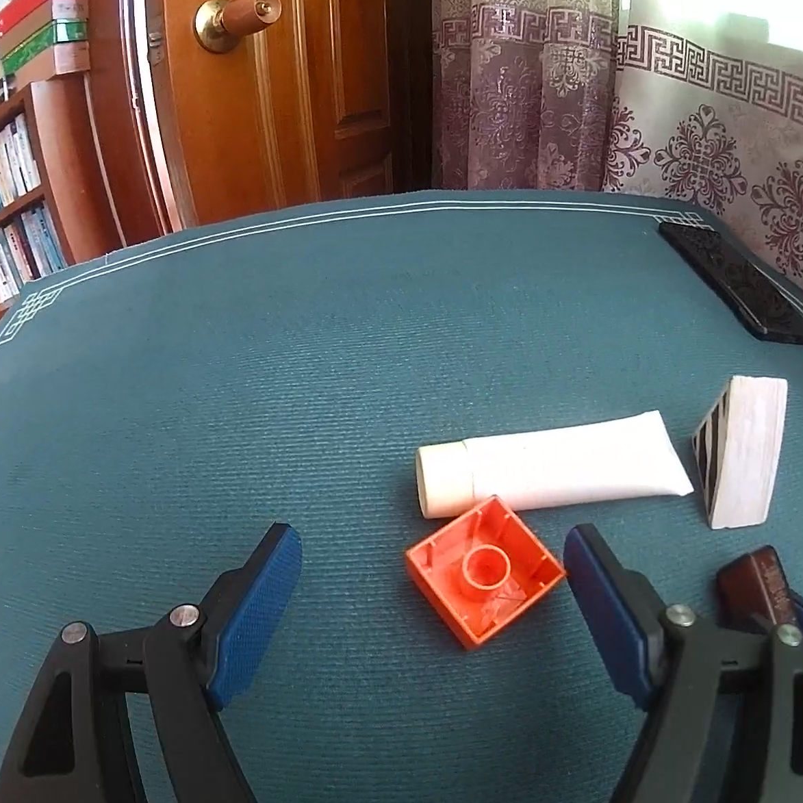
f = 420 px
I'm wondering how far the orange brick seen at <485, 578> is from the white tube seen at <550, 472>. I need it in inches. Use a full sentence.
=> The vector from the white tube seen at <550, 472> to the orange brick seen at <485, 578> has a length of 1.5 inches.
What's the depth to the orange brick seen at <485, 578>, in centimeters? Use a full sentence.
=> In this image, the depth of the orange brick seen at <485, 578> is roughly 10.9 centimeters.
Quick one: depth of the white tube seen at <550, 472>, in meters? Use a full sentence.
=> The camera sees the white tube seen at <550, 472> at a depth of 0.125 meters.
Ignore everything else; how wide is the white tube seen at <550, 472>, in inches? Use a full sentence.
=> The estimated width of the white tube seen at <550, 472> is 1.0 inches.
